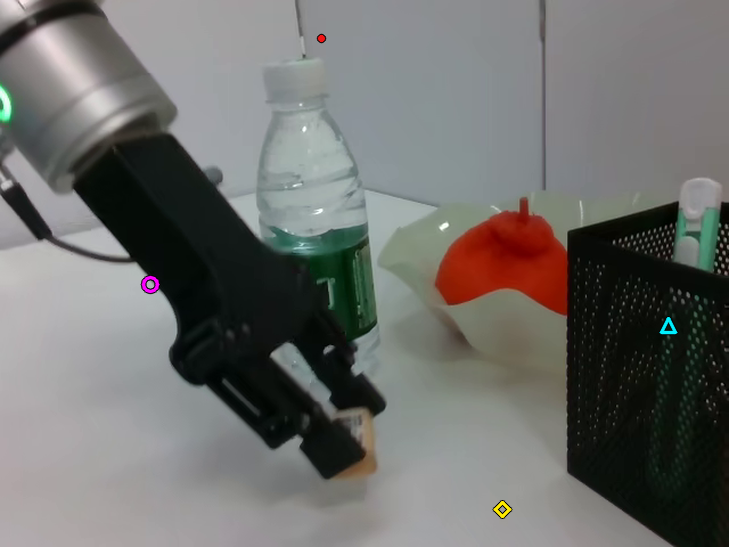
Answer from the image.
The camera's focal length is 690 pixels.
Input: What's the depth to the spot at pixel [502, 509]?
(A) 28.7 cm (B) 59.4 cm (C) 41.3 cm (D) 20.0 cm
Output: (A) 28.7 cm
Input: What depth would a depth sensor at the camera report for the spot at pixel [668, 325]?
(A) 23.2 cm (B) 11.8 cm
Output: (A) 23.2 cm
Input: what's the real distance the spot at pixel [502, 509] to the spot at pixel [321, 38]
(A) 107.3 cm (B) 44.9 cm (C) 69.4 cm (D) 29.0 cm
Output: (C) 69.4 cm
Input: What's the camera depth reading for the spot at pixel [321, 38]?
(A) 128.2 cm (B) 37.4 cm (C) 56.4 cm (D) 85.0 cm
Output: (D) 85.0 cm
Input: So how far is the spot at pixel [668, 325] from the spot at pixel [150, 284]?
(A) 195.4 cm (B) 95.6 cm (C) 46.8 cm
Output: (C) 46.8 cm
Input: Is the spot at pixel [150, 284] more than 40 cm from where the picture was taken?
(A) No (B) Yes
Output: (B) Yes
